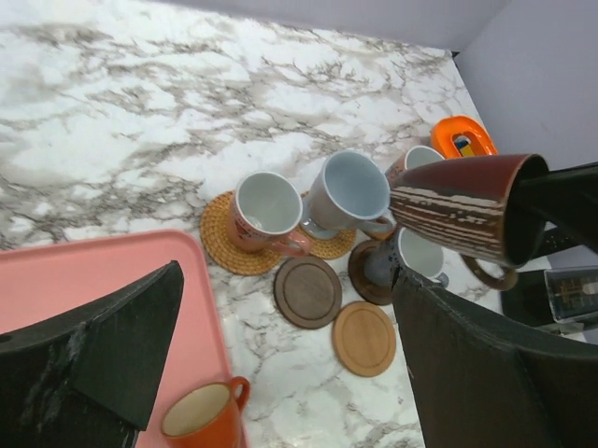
Relative to the gripper, the pink mug @ (266, 204) is on the left.
The lateral move that lines the hand up with the small orange cup @ (204, 419) is 7.4 cm left.
The gripper's remaining advance to be level with the woven coaster @ (244, 263) is 15.6 cm.
Taken left-right from the claw, the woven coaster @ (244, 263) is located 5.9 cm left.
Relative to the jaws, the side-to-side position of the pink tray @ (49, 280) is 22.8 cm left.
The approach-axis offset between the TCP and the pink tray @ (49, 280) is 9.8 cm.
